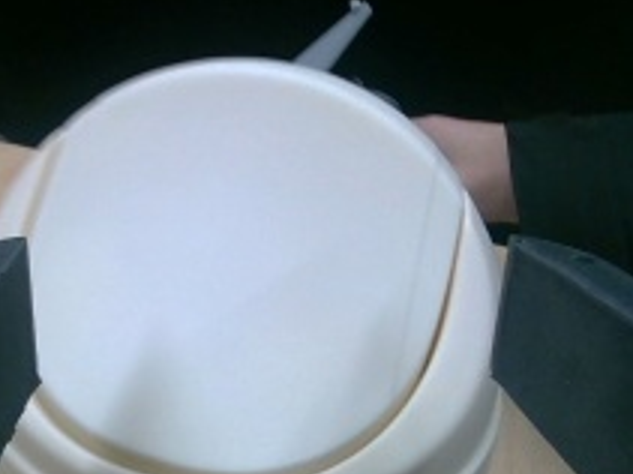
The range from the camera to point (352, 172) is 15 cm.
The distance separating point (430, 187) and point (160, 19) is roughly 104 cm.
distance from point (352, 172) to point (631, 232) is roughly 20 cm
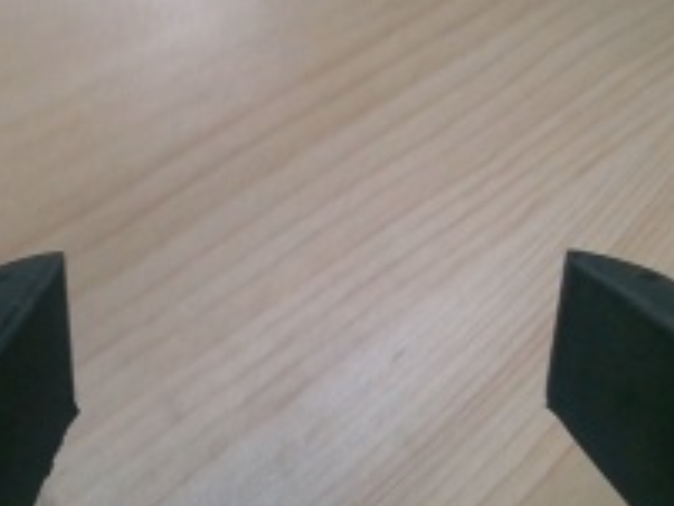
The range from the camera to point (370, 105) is 23 cm.
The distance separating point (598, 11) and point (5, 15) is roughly 20 cm.
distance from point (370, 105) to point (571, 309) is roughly 13 cm
